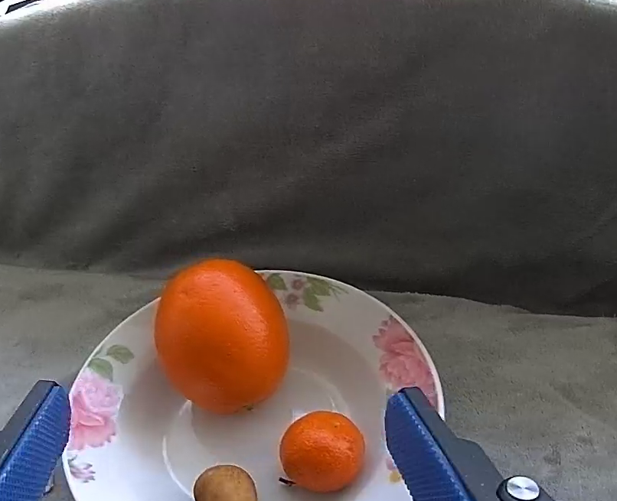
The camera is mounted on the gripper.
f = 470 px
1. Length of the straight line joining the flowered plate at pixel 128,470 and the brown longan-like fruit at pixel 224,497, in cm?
5cm
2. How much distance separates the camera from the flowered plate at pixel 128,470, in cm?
19cm
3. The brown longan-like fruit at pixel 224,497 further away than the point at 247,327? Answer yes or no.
no
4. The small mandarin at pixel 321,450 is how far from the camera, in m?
0.18m
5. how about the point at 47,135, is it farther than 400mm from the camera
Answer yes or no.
no
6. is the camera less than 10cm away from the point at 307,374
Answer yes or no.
no
